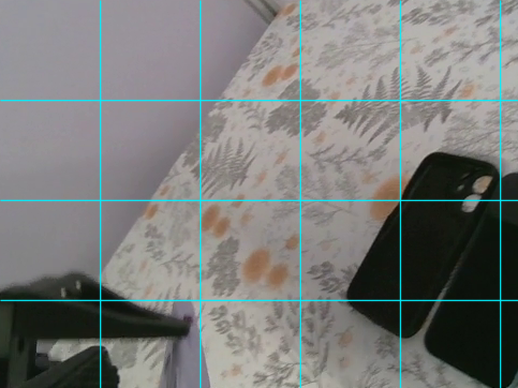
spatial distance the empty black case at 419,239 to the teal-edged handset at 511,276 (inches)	3.3
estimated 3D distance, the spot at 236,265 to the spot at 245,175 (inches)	5.4
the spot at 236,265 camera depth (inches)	20.9
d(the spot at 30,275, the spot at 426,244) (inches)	26.9
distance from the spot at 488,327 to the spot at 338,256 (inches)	6.4
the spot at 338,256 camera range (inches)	16.5
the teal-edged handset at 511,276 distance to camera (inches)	11.1
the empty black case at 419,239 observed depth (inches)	14.0
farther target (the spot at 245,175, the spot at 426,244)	spot at 245,175
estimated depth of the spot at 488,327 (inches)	10.9
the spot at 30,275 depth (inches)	31.7
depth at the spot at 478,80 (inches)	15.8
